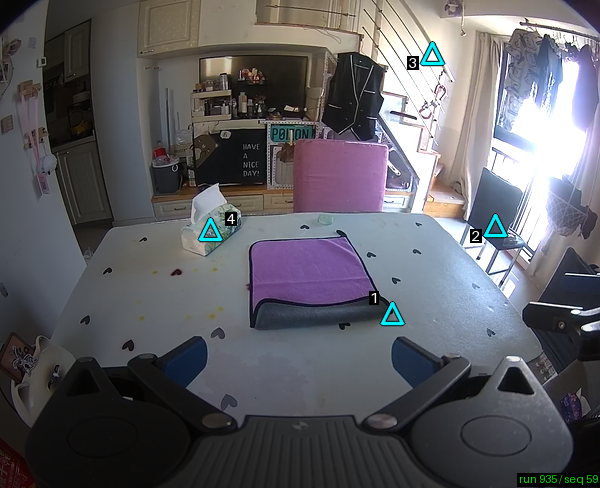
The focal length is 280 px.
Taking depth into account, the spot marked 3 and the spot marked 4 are 8.0 ft apart.
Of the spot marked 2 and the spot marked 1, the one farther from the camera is the spot marked 2.
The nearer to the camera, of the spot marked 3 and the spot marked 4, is the spot marked 4.
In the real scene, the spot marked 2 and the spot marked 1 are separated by 5.2 ft, point to point.
